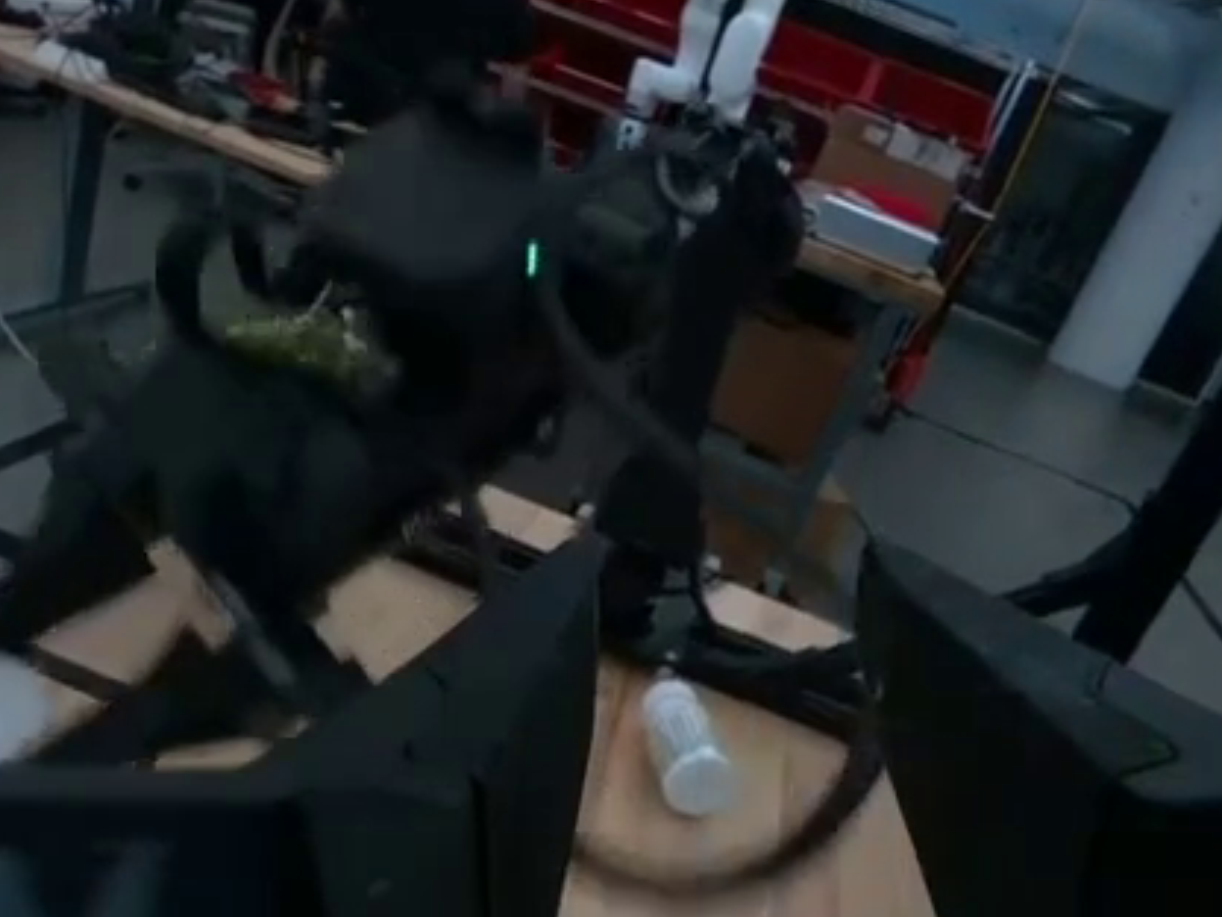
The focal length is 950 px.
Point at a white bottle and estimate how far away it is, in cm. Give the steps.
Pixel: (685, 748)
Edges: (662, 675), (709, 814)
Size in the image = √((709 - 662)² + (814 - 675)²) = 147 px
Actual size ≈ 11.0 cm
Distance from the camera = focal length × actual size / size in the image = 950 × 11.0 / 147 = 71.1 cm
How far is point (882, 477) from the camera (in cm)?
403.4
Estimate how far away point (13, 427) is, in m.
2.309
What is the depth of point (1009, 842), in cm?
7.3
